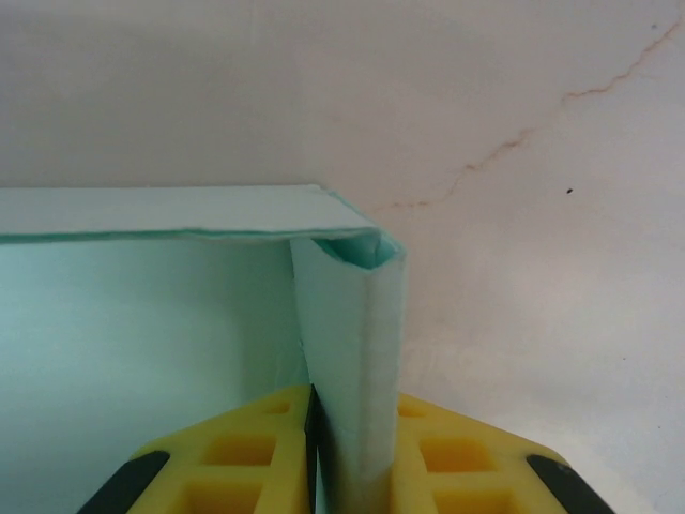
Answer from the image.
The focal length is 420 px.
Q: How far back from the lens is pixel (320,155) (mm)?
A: Estimated at 84 millimetres.
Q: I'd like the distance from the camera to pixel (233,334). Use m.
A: Somewhere near 0.092 metres.
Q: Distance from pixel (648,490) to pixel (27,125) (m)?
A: Straight line: 0.220 metres.
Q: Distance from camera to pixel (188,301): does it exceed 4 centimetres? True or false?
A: true
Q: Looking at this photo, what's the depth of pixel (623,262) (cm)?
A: Looks like 11.6 centimetres.
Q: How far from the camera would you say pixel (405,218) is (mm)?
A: It's 94 millimetres away.
